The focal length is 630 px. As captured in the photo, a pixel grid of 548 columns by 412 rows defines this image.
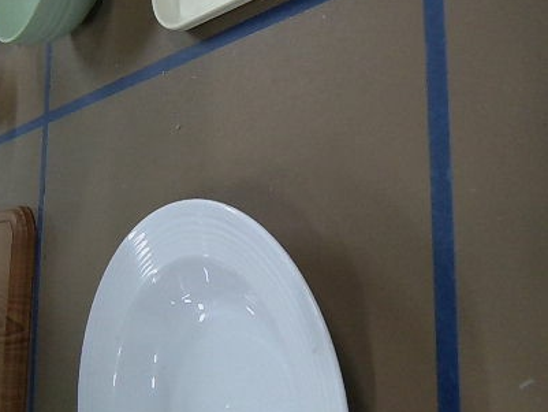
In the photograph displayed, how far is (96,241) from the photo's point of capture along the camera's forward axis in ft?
1.55

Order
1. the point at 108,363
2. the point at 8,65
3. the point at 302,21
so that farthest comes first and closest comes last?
the point at 8,65
the point at 108,363
the point at 302,21

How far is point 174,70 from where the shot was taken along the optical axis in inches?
16.36

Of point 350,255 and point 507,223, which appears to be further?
point 350,255

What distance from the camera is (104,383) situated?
0.39 metres

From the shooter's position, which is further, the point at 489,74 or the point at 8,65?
the point at 8,65

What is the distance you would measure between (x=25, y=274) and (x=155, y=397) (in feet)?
0.76

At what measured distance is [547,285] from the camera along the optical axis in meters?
0.23

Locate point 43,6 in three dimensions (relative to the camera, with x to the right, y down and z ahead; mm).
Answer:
(-167, -144, 452)

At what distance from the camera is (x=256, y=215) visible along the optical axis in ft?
1.13

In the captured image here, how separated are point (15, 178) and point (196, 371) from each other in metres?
0.34

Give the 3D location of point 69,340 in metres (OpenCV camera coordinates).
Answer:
(-0.160, 0.105, 0.493)

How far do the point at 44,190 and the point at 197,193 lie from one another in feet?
0.73

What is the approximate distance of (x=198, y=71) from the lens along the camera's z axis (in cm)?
39.6

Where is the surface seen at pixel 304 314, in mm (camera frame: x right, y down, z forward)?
(13, 45, 266)

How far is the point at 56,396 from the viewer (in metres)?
0.50

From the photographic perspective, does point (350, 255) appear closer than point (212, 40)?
Yes

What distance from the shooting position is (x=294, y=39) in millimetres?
335

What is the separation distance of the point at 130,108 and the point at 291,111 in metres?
0.17

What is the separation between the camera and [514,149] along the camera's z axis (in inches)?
9.49

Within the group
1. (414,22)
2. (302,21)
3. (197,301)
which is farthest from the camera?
(197,301)

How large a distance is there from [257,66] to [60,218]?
0.830ft

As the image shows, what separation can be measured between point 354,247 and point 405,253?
0.092 ft
